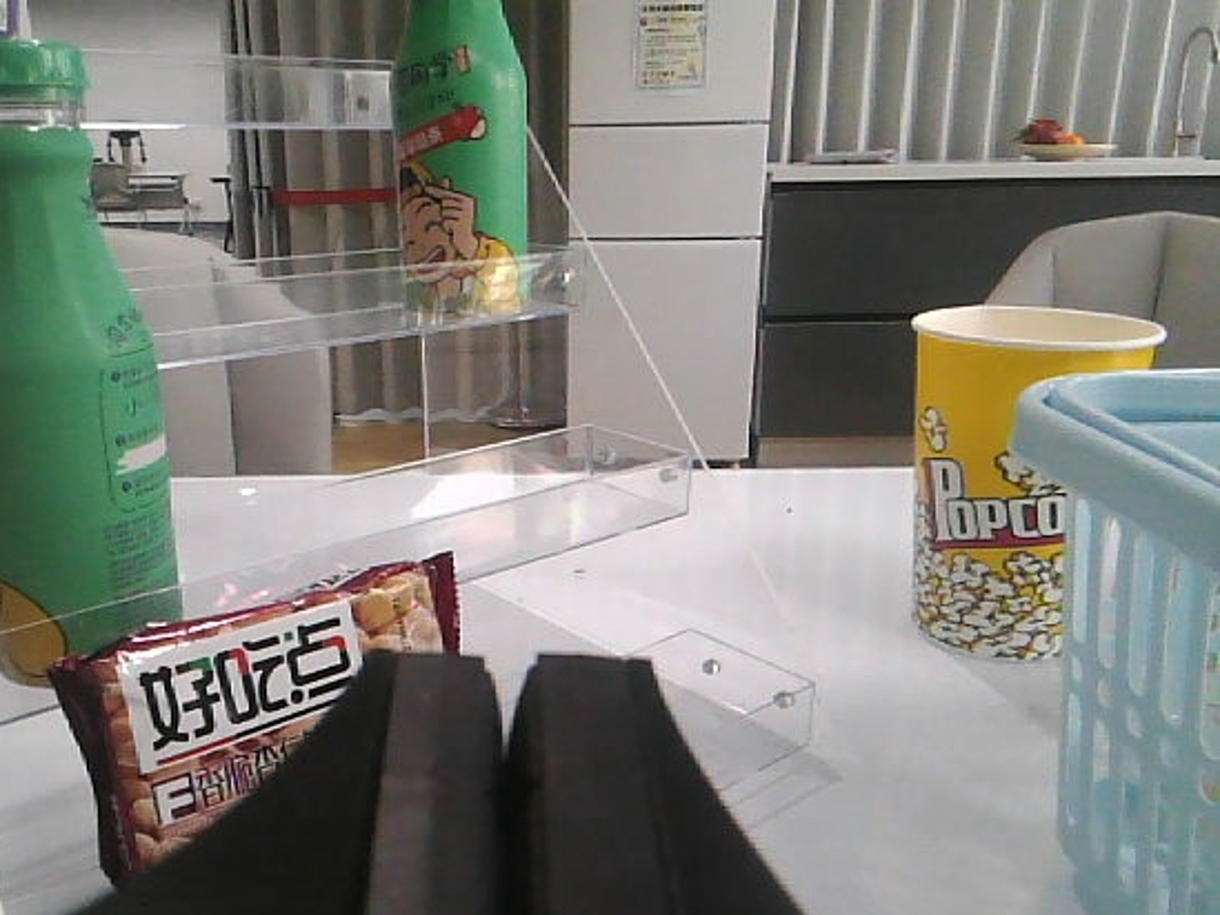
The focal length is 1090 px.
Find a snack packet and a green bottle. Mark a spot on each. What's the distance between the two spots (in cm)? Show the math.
Snack packet: at (185, 711), depth ≈ 35.5 cm
Green bottle: at (47, 354), depth ≈ 34.6 cm
Difference across the image ≈ 12.2 cm
Depth difference = 35.5 − 34.6 = 0.9 cm
Straight-line distance = √(difference across the image² + depth difference²) = √(12.2² + 0.9²) = 12.2 cm
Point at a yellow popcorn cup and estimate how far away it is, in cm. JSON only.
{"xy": [990, 538], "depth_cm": 55.5}
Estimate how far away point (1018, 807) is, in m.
0.448
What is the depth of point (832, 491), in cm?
84.7
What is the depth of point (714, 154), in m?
3.149
